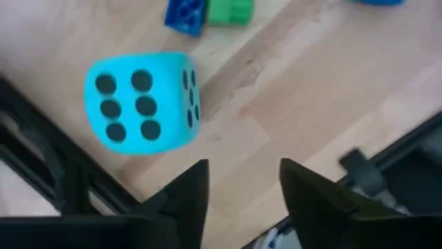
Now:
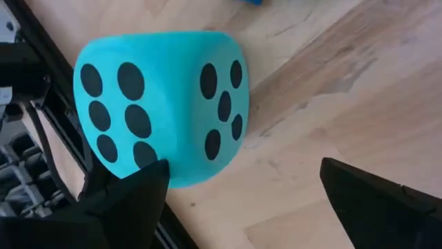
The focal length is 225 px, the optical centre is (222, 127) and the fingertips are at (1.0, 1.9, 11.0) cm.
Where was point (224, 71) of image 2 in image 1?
[189, 75]
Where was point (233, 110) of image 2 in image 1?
[194, 100]
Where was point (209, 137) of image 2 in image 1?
[188, 114]
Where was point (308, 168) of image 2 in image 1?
[240, 136]
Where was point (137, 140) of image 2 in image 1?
[145, 119]
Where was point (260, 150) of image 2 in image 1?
[208, 130]
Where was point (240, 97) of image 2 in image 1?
[196, 92]
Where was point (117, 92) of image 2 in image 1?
[129, 90]
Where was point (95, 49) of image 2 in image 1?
[107, 61]
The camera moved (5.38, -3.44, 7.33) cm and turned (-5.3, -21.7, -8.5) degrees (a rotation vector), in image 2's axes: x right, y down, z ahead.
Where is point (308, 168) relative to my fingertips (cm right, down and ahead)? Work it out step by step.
Match in image 1: (240, 136)
Lens distortion: small
Without the rotation = (240, 136) rotated by (5.3, 21.7, 8.5) degrees = (333, 125)
Parallax in y = 125 - 168 = -43 px
Pixels from centre = 125 - 127 = -2 px
Depth = (focal length * move down - pixels from centre * move ahead) / parallax = (225 * (-3.44) - (-2) * 7.33) / (-43) = (-774 - (-14.66)) / (-43) = -759.34 / (-43) = 17.7 cm
Right of the camera = (x - centre x) * depth / focal length = (308 - 222) * 17.7 / 225 = 6.8 cm
Down from the camera = (y - centre y) * depth / focal length = (168 - 127) * 17.7 / 225 = 3.2 cm
From the fingertips = (right, down, depth) - fingertips = (6.8, 3.2, 17.7) - (1.0, 1.9, 11.0) = (5.8, 1.3, 6.7) cm
Would closing now pinch that exact spot? no
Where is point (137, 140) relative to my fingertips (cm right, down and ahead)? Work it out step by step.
Match in image 1: (145, 119)
Lens distortion: small
Without the rotation = (145, 119) rotated by (5.3, 21.7, 8.5) degrees = (236, 94)
Parallax in x = 236 - 137 = 99 px
Pixels from centre = 236 - 222 = 14 px
Depth = (focal length * move right - pixels from centre * move ahead) / parallax = (225 * 5.38 - 14 * 7.33) / 99 = (1210.5 - 102.62) / 99 = 1107.88 / 99 = 11.2 cm
Right of the camera = (x - centre x) * depth / focal length = (137 - 222) * 11.2 / 225 = -4.2 cm
Down from the camera = (y - centre y) * depth / focal length = (140 - 127) * 11.2 / 225 = 0.6 cm
From the fingertips = (right, down, depth) - fingertips = (-4.2, 0.6, 11.2) - (1.0, 1.9, 11.0) = (-5.2, -1.3, 0.2) cm
Would closing now pinch that exact spot? no
